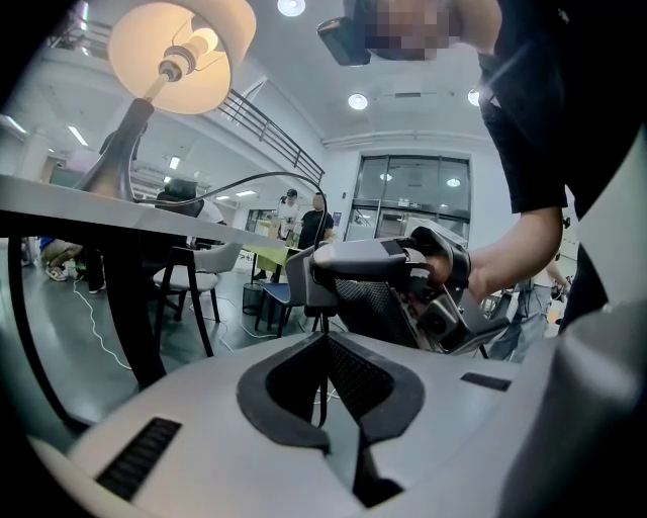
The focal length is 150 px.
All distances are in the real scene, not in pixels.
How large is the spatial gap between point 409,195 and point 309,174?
122.65 inches

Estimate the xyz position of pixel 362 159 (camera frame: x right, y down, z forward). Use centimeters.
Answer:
(132.3, -339.6, 464.7)

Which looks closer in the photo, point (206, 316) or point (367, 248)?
point (367, 248)

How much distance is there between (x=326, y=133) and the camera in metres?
4.51

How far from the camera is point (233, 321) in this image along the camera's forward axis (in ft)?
3.80

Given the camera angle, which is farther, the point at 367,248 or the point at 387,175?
the point at 387,175

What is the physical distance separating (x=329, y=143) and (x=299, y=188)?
2.25 meters

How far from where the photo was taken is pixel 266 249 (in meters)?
1.26

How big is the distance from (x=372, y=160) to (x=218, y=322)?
571.0cm

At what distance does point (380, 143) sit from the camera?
13.068ft

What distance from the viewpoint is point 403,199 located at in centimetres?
391.9

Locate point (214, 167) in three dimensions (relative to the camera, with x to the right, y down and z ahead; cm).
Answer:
(-271.0, -225.5, 299.9)

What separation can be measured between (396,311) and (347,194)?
16.172 feet

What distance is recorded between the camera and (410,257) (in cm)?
12.6

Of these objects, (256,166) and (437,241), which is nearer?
(437,241)

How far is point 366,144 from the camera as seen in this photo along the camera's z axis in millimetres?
4218

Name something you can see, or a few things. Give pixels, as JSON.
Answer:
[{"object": "white table", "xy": [100, 207]}, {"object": "lamp", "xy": [182, 56]}]

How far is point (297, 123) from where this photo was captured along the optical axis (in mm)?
3595
